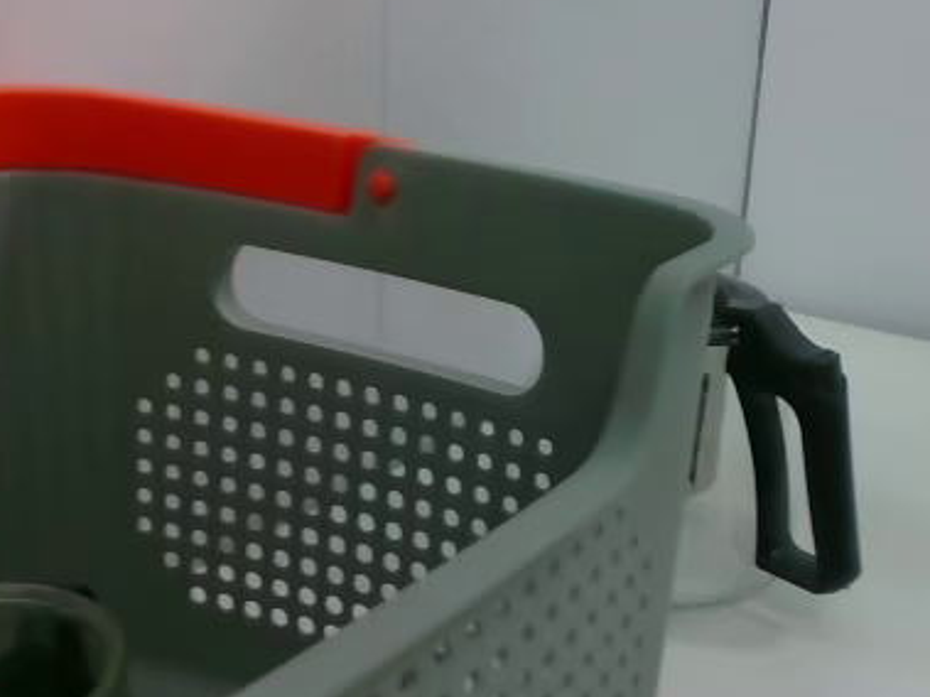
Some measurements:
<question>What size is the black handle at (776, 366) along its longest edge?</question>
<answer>The longest measurement of the black handle at (776, 366) is around 11 cm.</answer>
